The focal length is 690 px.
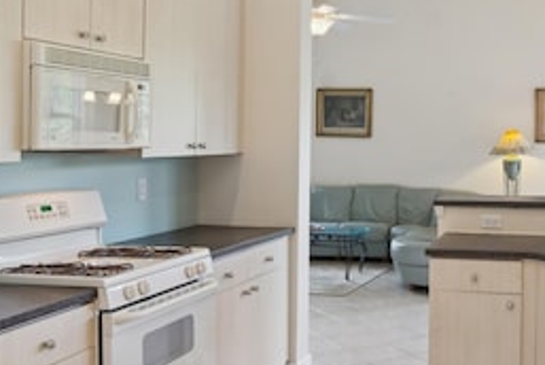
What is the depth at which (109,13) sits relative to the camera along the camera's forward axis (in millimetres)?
3088

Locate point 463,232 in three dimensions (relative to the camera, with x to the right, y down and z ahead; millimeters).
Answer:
(1040, 275, 3630)

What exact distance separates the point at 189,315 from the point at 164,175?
1.16 metres

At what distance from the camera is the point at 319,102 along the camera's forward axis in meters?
8.09

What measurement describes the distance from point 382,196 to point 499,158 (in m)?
1.36

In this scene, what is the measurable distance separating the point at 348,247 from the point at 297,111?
345 cm

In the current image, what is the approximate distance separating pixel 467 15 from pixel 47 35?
5.58 meters

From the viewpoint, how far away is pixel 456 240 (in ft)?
11.1

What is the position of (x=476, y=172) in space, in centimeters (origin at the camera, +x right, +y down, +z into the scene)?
(227, -10, 737)

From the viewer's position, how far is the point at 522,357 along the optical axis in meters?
3.07

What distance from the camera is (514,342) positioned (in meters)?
3.08

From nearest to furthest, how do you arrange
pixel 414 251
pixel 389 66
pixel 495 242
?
1. pixel 495 242
2. pixel 414 251
3. pixel 389 66

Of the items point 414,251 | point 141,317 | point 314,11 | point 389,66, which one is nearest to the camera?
point 141,317

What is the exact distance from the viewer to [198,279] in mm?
3034

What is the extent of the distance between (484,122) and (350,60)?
173 cm

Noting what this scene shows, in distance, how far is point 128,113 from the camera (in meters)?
3.18

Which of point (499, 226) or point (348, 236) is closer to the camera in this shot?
point (499, 226)

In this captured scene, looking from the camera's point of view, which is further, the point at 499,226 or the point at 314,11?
the point at 314,11

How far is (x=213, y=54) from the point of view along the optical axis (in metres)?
3.75

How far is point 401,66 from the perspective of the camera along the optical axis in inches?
302

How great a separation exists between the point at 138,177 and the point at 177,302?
108 cm

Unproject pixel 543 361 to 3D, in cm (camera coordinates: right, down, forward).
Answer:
(123, 82, 300)

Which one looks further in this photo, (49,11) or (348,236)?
(348,236)
